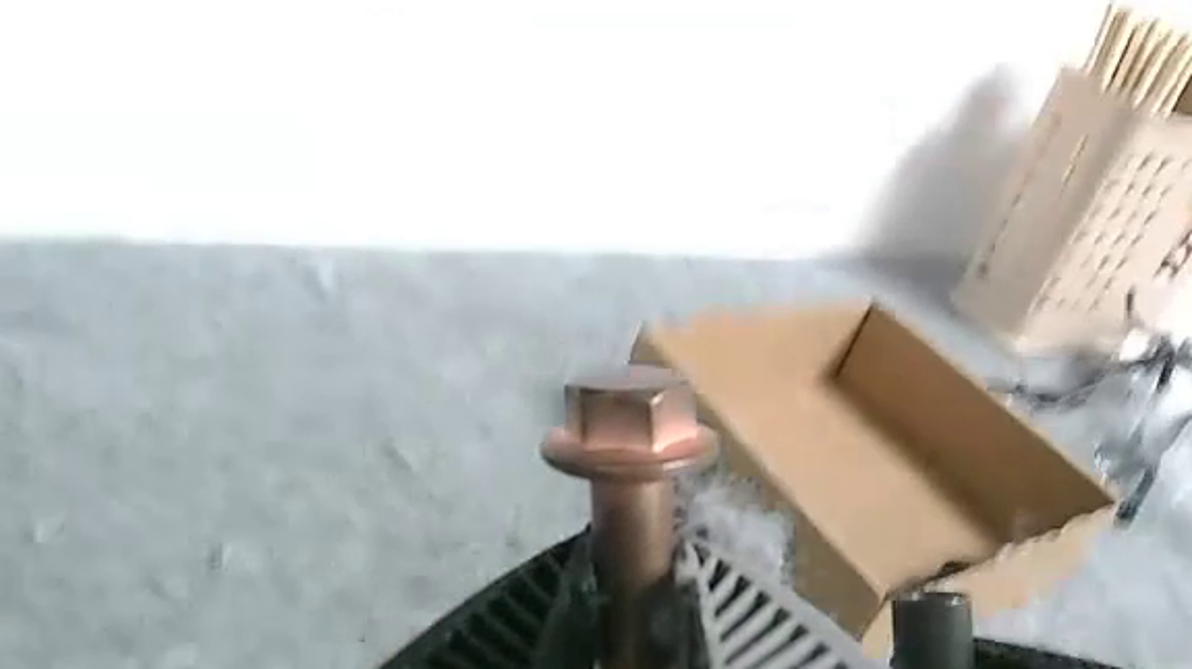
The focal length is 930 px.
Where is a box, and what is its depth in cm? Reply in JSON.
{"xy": [904, 473], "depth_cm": 44.8}
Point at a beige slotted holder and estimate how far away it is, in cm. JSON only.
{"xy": [1116, 193], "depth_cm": 56.3}
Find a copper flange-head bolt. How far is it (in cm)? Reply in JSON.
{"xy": [633, 431], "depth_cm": 11.3}
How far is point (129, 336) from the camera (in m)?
0.377
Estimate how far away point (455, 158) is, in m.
0.473
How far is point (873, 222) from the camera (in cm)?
63.9
